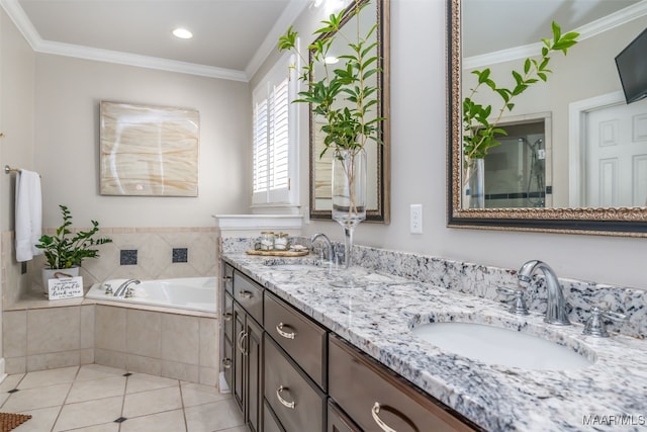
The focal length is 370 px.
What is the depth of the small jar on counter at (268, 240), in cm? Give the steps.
Opposite edges: (267, 231), (267, 250)
True size: about 12.6 cm
Size in pixels = 250 - 231 = 19 px
Depth = focal length * true size / size in pixels = 370 * 12.6 / 19 = 245.4 cm
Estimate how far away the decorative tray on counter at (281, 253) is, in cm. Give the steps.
Opposite edges: (245, 253), (309, 253)
True size: about 38.5 cm
Size in pixels = 309 - 245 = 64 px
Depth = focal length * true size / size in pixels = 370 * 38.5 / 64 = 222.6 cm
